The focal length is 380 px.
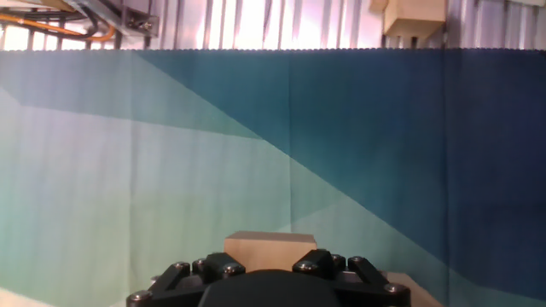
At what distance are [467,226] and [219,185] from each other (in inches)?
13.01

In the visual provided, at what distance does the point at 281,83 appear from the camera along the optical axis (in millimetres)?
518

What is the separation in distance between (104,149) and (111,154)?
0.012 m

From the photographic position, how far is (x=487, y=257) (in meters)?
0.504

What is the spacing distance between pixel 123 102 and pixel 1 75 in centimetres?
17.2

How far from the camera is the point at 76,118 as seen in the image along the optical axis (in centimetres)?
52.2

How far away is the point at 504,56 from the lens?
20.27 inches

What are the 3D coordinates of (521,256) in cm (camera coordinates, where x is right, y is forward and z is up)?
(32.0, 50.3, -13.8)

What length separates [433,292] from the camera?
50.3 centimetres

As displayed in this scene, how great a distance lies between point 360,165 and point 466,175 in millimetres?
138

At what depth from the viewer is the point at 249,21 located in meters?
0.523

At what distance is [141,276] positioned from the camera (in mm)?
512

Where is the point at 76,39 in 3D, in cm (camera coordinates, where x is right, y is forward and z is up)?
(-27.0, 52.5, 14.9)

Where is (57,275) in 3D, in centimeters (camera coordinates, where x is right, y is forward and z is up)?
(-29.0, 51.5, -16.8)

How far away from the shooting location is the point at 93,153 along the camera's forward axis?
20.46 inches

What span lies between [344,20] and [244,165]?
238 millimetres

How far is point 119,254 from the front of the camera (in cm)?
51.4

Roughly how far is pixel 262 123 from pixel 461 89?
0.269m
